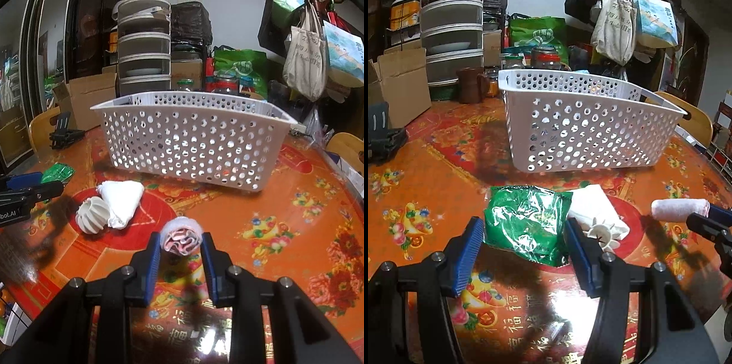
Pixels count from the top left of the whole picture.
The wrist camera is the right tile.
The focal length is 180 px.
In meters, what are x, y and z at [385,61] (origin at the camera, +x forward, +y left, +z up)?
(0.200, 0.336, 0.257)

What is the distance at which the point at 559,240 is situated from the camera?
11.5 cm

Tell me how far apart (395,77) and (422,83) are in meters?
0.129

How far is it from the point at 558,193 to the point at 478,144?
23.1 centimetres

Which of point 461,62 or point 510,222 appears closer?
point 510,222

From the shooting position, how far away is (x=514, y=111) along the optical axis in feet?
0.594

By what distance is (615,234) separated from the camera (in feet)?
0.512

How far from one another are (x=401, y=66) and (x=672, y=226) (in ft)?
2.038

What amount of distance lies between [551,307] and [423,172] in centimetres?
25.2

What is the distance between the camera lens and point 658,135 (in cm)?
24.9

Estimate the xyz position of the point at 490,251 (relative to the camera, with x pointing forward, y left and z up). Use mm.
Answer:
(165, 57, -70)

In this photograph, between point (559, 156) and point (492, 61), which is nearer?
point (559, 156)

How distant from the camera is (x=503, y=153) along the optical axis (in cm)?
29.5

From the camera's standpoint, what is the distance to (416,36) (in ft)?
1.957

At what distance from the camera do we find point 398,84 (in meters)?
0.271

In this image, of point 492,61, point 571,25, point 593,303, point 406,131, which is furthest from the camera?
point 571,25

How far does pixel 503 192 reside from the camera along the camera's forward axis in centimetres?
13.0
